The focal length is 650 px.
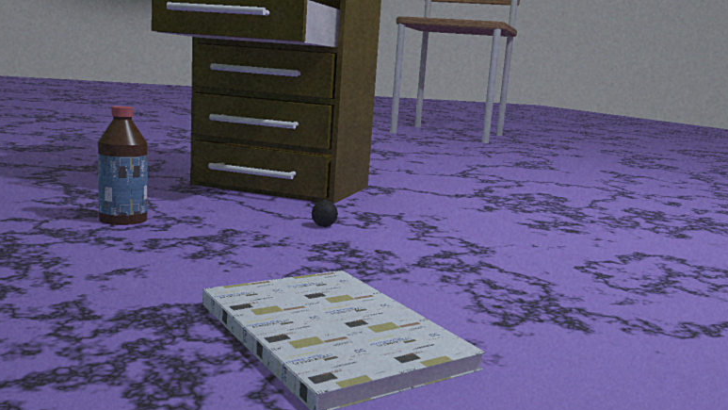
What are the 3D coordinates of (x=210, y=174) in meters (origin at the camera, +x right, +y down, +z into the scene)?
(-0.300, -0.059, 1.279)

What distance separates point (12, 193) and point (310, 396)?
0.862 m

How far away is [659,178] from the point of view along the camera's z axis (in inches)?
74.39

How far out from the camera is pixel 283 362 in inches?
20.88

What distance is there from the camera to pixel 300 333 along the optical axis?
0.590 m

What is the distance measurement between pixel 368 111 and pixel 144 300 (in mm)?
770

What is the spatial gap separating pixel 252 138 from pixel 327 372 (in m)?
0.786

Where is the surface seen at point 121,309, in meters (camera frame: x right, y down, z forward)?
(-0.243, 0.105, 0.661)

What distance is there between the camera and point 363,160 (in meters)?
1.365

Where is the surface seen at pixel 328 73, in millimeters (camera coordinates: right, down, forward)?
(-64, -236, 1168)

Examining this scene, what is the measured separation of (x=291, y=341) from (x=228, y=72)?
77.7cm

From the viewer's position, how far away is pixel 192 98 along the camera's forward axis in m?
1.274

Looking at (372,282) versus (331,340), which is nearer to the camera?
(331,340)

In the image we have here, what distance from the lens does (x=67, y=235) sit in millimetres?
906

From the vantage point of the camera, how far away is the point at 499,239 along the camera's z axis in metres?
1.044

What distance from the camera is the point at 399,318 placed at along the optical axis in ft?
2.102

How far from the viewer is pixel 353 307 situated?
66.0 centimetres

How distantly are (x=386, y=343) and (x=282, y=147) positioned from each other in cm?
71.7

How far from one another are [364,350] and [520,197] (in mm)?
943
